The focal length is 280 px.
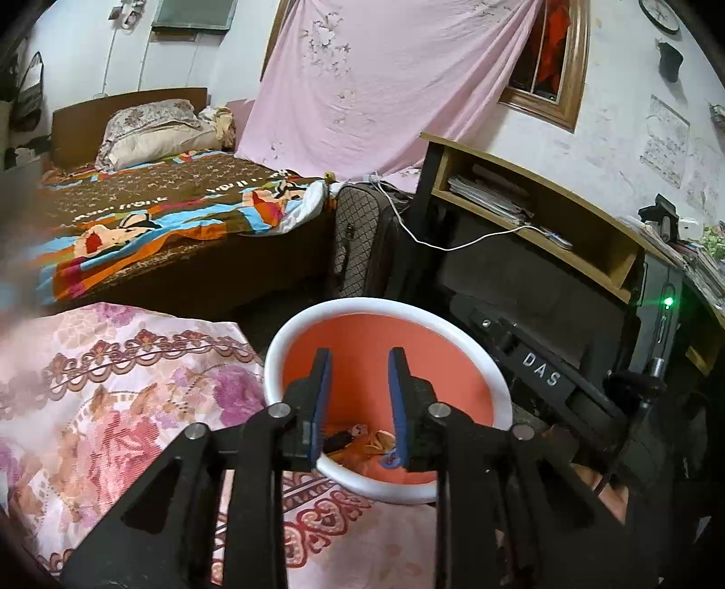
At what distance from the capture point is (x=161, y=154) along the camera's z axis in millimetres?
1305

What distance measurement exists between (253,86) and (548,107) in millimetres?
1779

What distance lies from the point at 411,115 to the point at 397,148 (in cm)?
15.5

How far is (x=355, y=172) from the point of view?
1.154 meters

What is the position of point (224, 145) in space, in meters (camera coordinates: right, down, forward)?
(-0.971, -1.052, 1.684)

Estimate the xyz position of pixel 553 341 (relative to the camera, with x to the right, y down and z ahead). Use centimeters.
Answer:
(74.8, 20.0, 86.2)

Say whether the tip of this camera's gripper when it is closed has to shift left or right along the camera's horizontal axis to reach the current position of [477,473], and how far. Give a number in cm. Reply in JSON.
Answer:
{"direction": "right", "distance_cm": 2.8}

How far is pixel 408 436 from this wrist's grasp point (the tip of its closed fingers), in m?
0.063

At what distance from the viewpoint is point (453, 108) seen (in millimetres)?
818

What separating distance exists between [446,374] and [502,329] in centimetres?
26.3

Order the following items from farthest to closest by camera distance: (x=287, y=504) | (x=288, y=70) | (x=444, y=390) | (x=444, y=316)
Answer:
(x=288, y=70)
(x=444, y=316)
(x=444, y=390)
(x=287, y=504)

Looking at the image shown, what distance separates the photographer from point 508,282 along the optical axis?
0.919m

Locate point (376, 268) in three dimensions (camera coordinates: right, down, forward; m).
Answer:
(0.058, -0.063, 0.850)

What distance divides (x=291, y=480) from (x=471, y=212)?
2.175 feet

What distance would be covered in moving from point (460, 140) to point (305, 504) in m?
0.980

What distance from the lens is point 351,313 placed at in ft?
1.235

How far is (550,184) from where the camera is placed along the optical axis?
1.472 feet

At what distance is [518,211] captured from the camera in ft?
1.903

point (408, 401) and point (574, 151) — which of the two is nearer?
point (408, 401)

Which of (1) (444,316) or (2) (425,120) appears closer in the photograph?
(2) (425,120)

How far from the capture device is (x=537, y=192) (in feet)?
2.007

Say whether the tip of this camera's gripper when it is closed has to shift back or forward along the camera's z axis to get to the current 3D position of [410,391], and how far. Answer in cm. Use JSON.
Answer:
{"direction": "back", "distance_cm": 4.2}

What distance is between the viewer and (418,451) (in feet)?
0.212

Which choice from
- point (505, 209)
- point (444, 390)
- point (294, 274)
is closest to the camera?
point (444, 390)

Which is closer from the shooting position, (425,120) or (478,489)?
(478,489)

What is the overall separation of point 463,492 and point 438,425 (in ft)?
0.082

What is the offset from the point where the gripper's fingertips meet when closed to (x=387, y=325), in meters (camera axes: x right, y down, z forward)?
(0.043, 0.017, 0.265)
